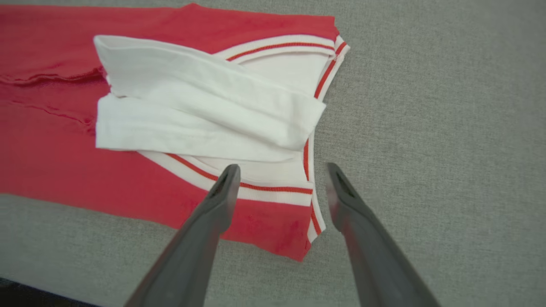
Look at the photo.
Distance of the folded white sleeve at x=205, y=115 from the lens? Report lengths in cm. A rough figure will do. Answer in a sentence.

Its depth is about 13 cm.

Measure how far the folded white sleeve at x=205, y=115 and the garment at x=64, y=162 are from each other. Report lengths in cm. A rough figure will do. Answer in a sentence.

I'd say 12 cm.

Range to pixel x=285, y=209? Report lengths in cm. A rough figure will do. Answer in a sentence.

I'd say 14 cm.

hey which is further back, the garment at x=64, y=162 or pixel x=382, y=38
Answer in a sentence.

It would be pixel x=382, y=38.

